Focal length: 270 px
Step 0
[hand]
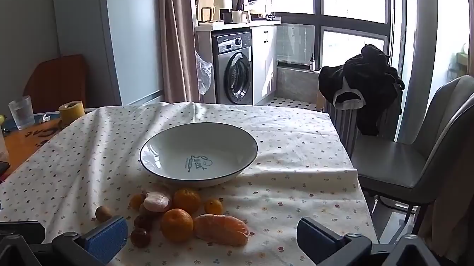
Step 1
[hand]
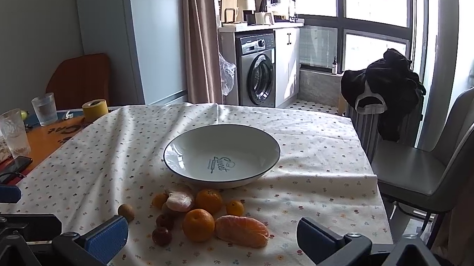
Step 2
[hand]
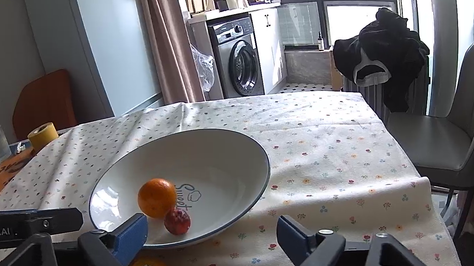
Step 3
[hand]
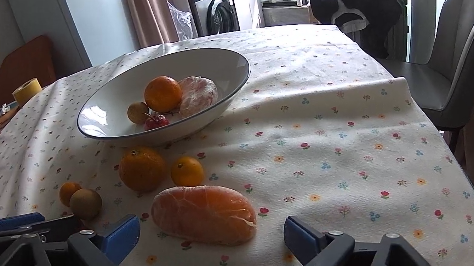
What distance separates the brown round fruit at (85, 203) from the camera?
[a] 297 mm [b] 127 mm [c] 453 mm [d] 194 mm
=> d
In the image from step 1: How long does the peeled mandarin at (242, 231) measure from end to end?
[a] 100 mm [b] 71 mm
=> b
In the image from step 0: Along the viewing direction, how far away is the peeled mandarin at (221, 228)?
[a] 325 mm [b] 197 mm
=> a
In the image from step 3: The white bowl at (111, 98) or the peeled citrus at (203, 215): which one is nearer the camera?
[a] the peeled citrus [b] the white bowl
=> a
